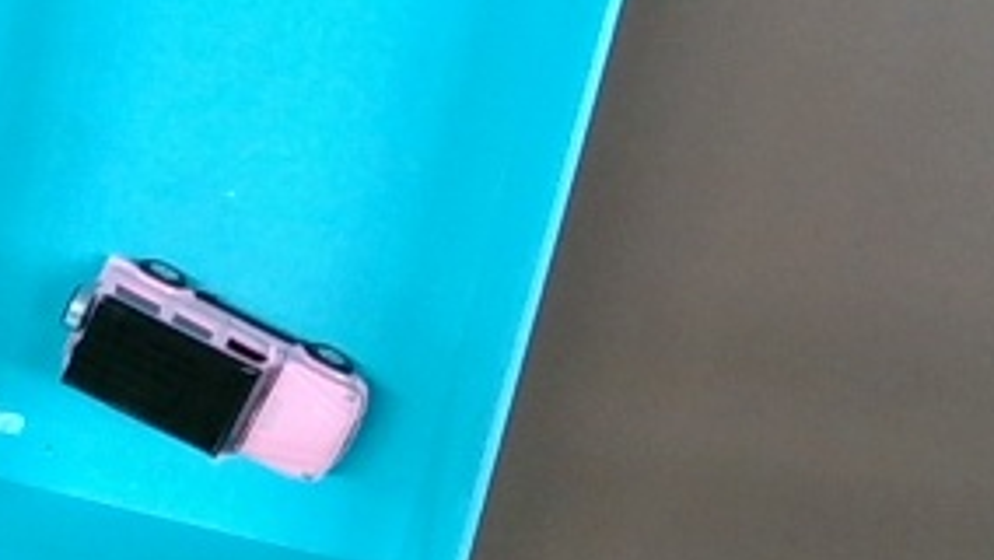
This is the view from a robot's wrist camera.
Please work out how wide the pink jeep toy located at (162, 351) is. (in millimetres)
~56 millimetres
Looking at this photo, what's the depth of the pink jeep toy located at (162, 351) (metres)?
~0.535 metres
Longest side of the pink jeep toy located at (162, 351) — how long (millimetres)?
~128 millimetres
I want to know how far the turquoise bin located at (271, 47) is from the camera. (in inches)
~22.3 inches
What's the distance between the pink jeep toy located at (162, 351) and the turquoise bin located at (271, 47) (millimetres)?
~133 millimetres
